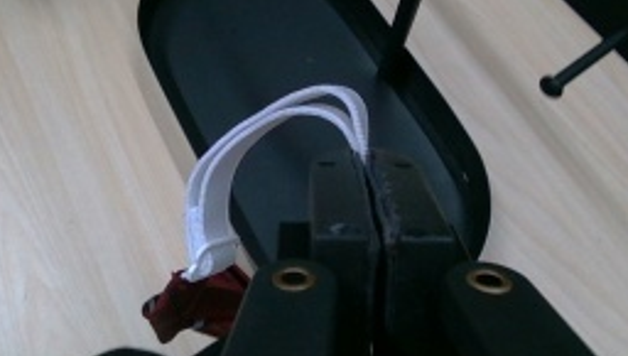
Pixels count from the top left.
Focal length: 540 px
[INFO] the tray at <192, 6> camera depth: 39 cm
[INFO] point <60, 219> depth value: 33 cm
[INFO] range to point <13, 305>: 31 cm
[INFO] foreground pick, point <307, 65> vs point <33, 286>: point <33, 286>
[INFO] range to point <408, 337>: 8 cm
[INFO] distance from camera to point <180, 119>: 36 cm
